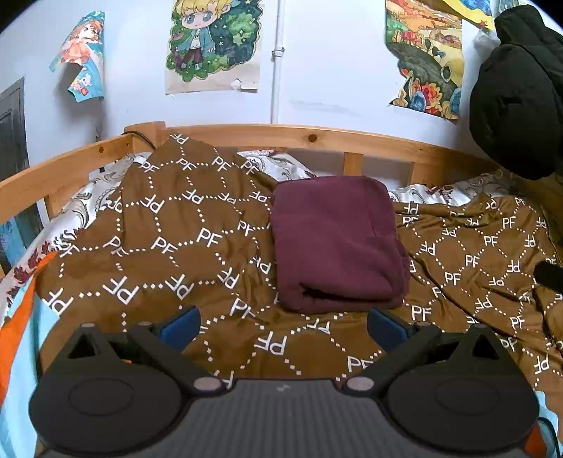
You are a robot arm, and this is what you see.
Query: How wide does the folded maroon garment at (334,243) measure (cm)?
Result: Approximately 18.2 cm
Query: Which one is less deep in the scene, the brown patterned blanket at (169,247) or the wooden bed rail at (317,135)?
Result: The brown patterned blanket
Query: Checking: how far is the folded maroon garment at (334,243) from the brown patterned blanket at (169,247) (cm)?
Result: Approximately 23.4 cm
